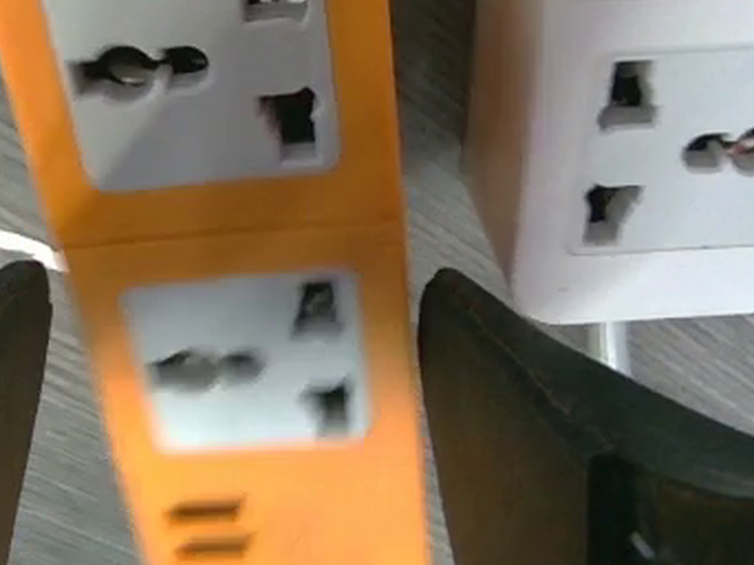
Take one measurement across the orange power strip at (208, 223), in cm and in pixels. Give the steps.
Physical span: about 4.4 cm
Endpoints: (58, 242), (400, 199)
Span in pixels = sqrt((400 - 58)^2 + (242 - 199)^2) = 345 px
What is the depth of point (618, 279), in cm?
14.1
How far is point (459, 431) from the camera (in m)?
0.12
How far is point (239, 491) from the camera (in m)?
0.14
